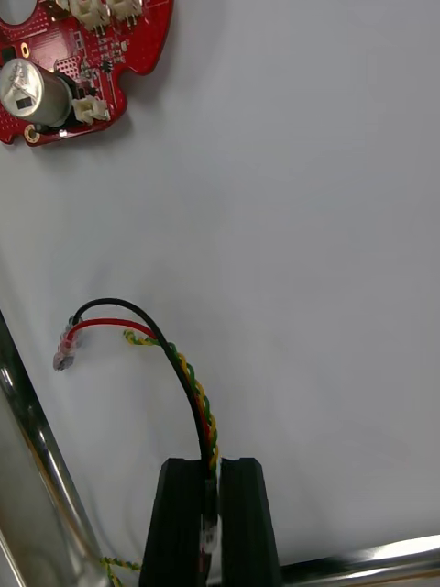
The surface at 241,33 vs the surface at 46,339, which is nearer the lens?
The surface at 241,33.
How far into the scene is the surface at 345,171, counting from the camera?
127 millimeters.
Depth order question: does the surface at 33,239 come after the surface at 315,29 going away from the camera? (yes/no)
Yes.
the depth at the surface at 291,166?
127 millimeters.
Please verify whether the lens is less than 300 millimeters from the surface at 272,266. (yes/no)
Yes.
